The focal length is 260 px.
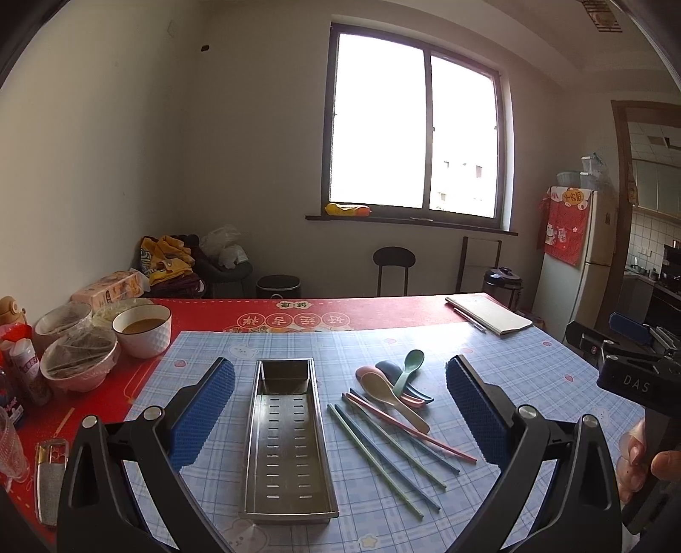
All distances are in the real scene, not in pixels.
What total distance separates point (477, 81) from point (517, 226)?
1.21 meters

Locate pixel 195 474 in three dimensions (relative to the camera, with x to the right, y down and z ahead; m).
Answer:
(-0.176, 0.235, 0.221)

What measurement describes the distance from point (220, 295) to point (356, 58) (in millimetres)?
1687

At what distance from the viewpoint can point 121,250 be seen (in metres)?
0.76

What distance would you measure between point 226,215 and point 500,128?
81.50 inches

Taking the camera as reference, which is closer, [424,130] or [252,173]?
[252,173]

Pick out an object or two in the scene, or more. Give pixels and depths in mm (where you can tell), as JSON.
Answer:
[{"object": "glass", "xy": [9, 446]}, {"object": "long perforated steel tray", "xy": [286, 442], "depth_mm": 299}, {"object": "tissue pack", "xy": [108, 289]}]

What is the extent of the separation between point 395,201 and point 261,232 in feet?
2.81

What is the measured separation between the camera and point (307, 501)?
0.21 m

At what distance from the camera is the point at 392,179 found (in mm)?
1551

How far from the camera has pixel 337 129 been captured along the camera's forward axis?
4.587ft

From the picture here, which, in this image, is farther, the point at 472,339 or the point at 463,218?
the point at 463,218

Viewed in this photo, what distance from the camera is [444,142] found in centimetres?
152.0

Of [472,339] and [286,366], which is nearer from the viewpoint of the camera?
[286,366]

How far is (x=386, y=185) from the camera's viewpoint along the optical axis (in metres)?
1.56

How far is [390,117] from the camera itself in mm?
1415

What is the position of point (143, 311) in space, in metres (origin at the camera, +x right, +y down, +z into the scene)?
(-0.460, 0.067, 0.490)

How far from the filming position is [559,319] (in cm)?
140.7
